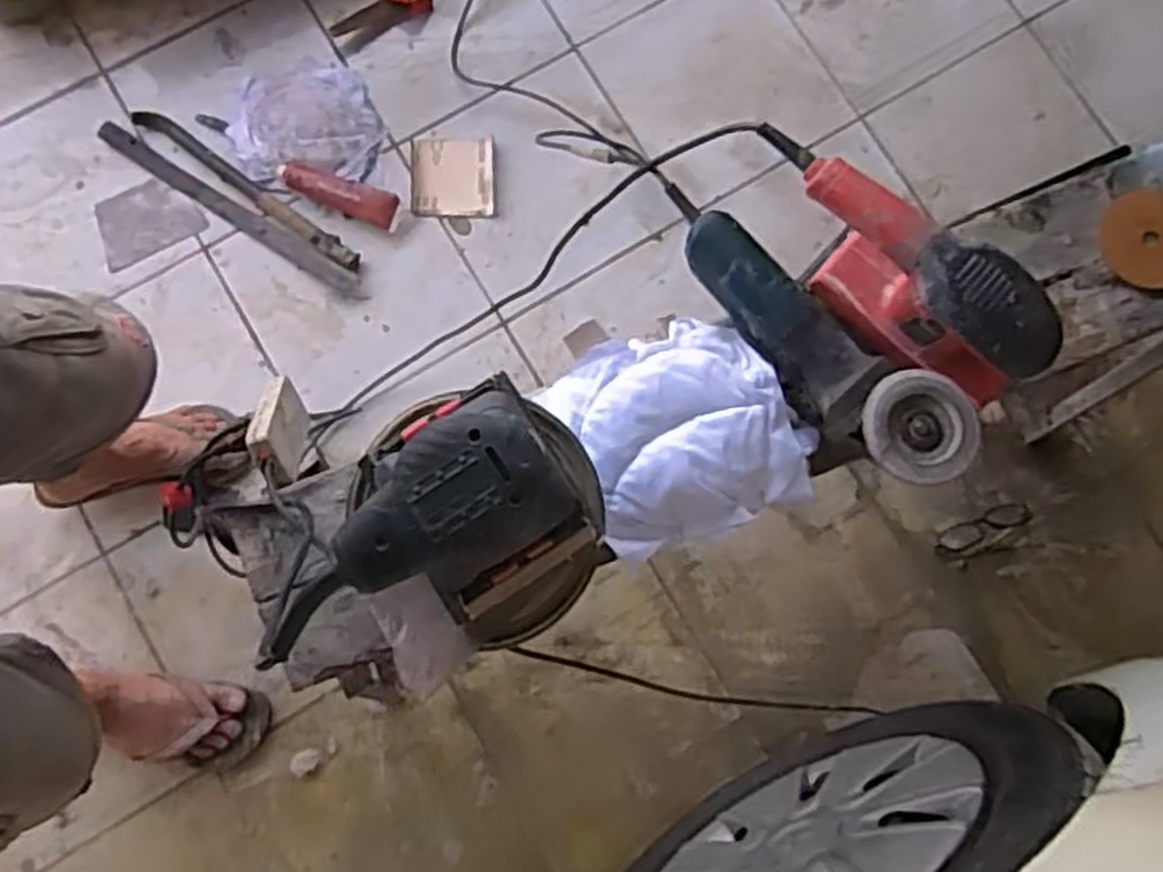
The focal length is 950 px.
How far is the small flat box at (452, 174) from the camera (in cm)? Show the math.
Edge pixels: (411, 178), (495, 178)
True span across the view ≈ 12.2 cm
Span in pixels = 495 - 411 = 84 px
Depth = focal length · true span / span in pixels = 950 · 12.2 / 84 = 138.0 cm
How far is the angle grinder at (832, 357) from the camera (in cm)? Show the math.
Edge pixels: (685, 237), (977, 456)
True span across the view ≈ 30.7 cm
Span in pixels = √((977 - 685)² + (456 - 237)²) = 365 px
Depth = focal length · true span / span in pixels = 950 · 30.7 / 365 = 79.9 cm
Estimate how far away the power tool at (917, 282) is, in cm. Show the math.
Edge pixels: (806, 192), (1062, 341)
True span across the view ≈ 24.1 cm
Span in pixels = √((1062 - 806)² + (341 - 192)²) = 296 px
Depth = focal length · true span / span in pixels = 950 · 24.1 / 296 = 77.3 cm
